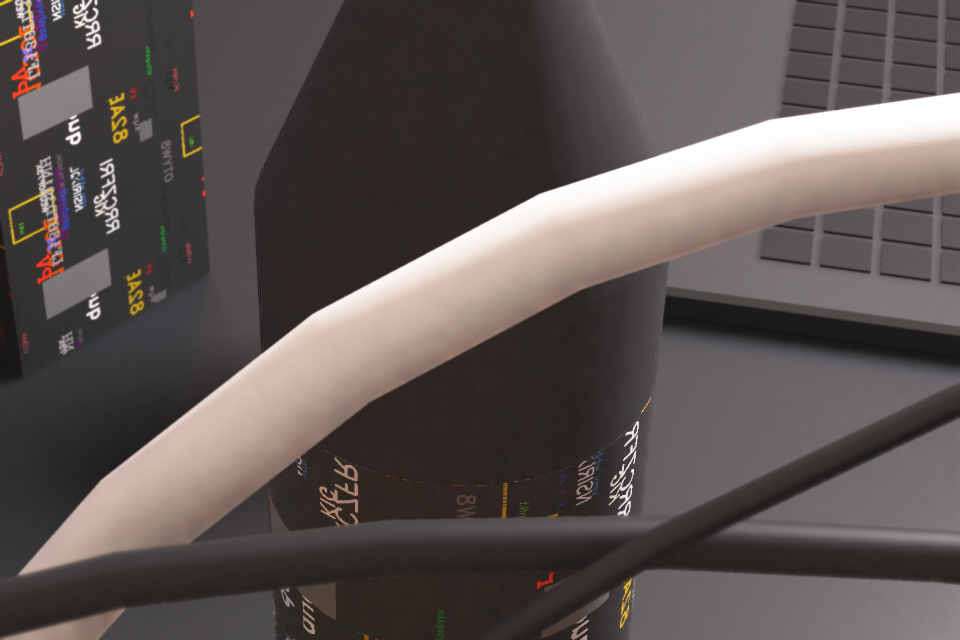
Prompt: From where this photo was taken, how far away is pixel 499,205? A rough figure will do. Use a full sentence.
Response: The distance between the lens and pixel 499,205 is 33cm.

Prompt: What's the range from the camera to pixel 854,323? A rough figure will do. Use a full sentence.
Response: The depth of pixel 854,323 is 63cm.

Prompt: Which has the larger distance to the camera, pixel 399,622 or pixel 463,238? Use a full sentence.
Response: Of pixel 399,622 and pixel 463,238, the camera is farther from pixel 399,622.

Prompt: Estimate, in the real 3D scene, the distance from pixel 616,44 to pixel 499,205. A rough figure will do. Use a full sentence.
Response: The segment joining pixel 616,44 and pixel 499,205 has a length of 43cm.

